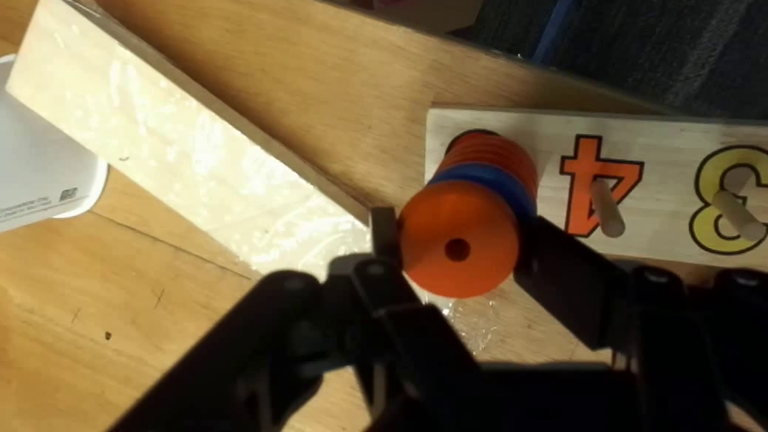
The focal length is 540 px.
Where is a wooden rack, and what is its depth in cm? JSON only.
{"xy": [664, 130], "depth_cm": 19.3}
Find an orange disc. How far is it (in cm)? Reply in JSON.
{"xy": [461, 213], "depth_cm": 15.4}
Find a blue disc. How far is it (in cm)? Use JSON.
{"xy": [489, 179], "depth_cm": 16.8}
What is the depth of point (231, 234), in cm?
24.3
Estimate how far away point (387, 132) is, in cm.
23.4
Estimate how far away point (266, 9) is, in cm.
23.5
